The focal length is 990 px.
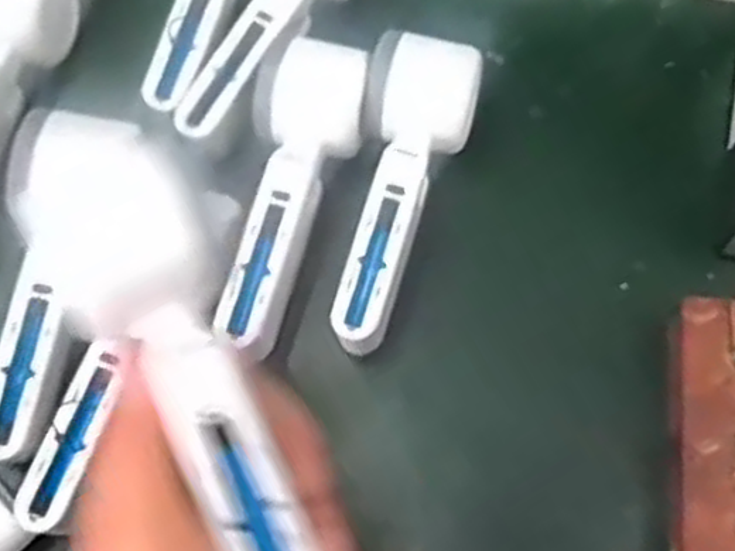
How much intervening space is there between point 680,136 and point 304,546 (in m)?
0.310

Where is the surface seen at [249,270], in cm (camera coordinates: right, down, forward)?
(-5.4, -0.4, 47.5)

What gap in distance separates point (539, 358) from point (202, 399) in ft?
0.707

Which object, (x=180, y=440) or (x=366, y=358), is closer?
(x=180, y=440)

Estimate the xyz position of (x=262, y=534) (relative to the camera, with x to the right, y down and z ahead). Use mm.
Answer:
(-33, 84, 339)

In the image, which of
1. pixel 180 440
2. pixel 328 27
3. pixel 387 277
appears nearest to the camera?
pixel 180 440

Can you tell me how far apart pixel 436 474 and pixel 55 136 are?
0.244 meters

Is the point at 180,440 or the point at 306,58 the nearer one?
the point at 180,440

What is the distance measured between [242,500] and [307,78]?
0.239 m

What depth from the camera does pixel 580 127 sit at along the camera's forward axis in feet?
1.748

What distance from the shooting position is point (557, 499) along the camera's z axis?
47.7cm

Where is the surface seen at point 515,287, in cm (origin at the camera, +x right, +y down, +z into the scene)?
(7.8, 0.6, 51.2)

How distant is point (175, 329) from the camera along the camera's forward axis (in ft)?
1.127

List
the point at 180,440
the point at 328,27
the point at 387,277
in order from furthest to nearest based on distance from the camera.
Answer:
1. the point at 328,27
2. the point at 387,277
3. the point at 180,440

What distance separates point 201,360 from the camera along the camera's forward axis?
341mm

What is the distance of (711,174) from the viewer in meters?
0.507

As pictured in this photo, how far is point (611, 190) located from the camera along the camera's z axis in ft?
1.709

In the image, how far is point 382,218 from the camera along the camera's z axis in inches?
18.87

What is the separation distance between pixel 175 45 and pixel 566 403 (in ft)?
0.890

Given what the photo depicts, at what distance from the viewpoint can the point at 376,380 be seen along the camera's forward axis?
495 millimetres

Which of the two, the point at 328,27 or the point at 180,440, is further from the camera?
the point at 328,27

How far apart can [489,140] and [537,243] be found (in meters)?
0.064

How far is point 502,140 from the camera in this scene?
1.747ft
